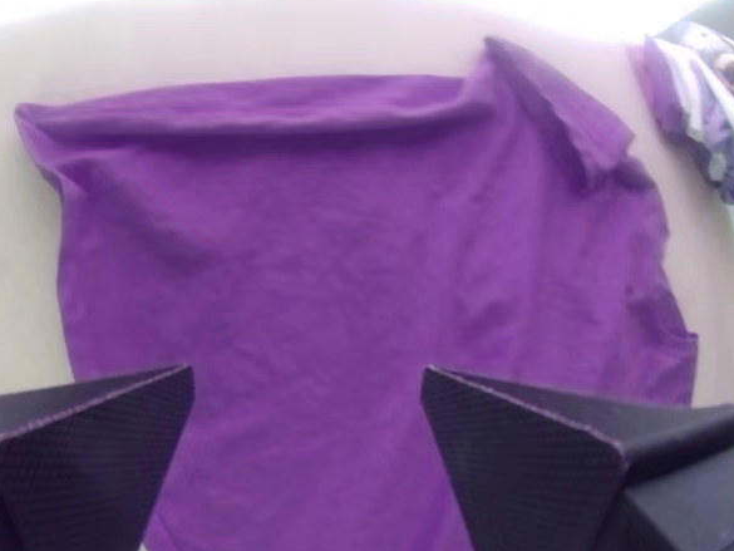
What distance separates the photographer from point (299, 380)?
22.5 cm

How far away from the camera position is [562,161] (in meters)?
0.345

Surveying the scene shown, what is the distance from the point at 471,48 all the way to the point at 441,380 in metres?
0.356

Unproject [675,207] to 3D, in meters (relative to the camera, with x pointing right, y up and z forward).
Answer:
(0.435, 0.089, 0.485)

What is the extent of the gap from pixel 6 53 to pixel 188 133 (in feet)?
0.527

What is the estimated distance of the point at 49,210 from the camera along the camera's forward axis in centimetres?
19.2

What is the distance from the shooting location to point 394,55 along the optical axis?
31.4 centimetres

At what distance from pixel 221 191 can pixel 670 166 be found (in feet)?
2.007

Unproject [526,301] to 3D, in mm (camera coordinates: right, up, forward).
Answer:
(110, -18, 284)

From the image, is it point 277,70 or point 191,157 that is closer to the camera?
point 191,157

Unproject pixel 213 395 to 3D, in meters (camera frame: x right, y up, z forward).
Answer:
(-0.079, -0.064, 0.210)

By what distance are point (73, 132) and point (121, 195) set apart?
50 mm

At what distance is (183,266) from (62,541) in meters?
0.179

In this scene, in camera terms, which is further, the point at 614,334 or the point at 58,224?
the point at 614,334

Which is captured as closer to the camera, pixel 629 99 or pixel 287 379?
pixel 287 379

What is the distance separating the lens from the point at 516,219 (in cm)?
30.5

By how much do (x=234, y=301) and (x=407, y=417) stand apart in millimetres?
119

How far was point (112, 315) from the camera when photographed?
192mm

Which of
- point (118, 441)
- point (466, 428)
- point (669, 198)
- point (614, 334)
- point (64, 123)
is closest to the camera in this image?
point (118, 441)

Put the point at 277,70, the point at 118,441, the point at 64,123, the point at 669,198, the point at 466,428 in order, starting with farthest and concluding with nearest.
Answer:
1. the point at 669,198
2. the point at 277,70
3. the point at 64,123
4. the point at 466,428
5. the point at 118,441

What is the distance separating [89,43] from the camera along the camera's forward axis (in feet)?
0.706

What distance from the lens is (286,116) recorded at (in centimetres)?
24.8

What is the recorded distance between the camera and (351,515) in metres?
0.227
